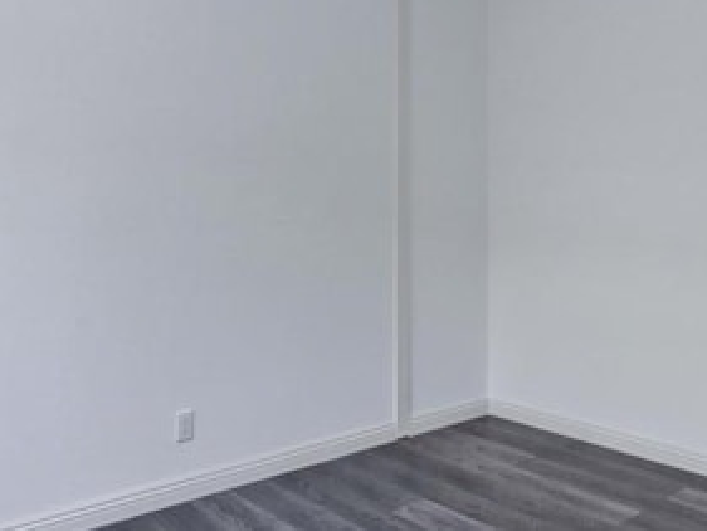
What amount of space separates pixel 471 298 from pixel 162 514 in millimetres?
2080

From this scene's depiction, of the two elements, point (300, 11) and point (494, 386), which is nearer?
point (300, 11)

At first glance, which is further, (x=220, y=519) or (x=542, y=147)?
(x=542, y=147)

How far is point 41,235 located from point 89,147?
381 millimetres

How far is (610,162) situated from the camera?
12.6 ft

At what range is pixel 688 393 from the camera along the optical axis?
3601 millimetres

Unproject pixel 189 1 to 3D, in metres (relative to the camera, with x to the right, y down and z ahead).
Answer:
(-0.69, -1.13, 3.19)

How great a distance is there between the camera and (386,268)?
157 inches

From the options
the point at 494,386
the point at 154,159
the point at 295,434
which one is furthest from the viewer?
the point at 494,386

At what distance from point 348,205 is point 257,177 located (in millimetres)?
545

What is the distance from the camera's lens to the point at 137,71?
3063 millimetres

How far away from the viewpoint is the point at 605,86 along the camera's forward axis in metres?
3.81

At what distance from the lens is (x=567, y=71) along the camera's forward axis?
157 inches

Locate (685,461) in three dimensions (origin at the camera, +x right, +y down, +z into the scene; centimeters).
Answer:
(156, 91, 361)

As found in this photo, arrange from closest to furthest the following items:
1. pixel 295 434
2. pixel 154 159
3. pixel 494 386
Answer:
pixel 154 159 < pixel 295 434 < pixel 494 386

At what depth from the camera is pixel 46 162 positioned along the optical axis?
2.86 meters

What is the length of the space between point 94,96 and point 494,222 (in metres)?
2.39

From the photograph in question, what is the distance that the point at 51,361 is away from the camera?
2.93 meters

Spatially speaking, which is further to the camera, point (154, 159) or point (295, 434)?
point (295, 434)

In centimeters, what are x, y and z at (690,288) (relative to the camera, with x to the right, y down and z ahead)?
(159, 10, 356)

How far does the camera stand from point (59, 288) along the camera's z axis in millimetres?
2920

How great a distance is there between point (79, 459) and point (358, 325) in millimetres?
1449

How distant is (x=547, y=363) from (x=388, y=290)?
0.99 m
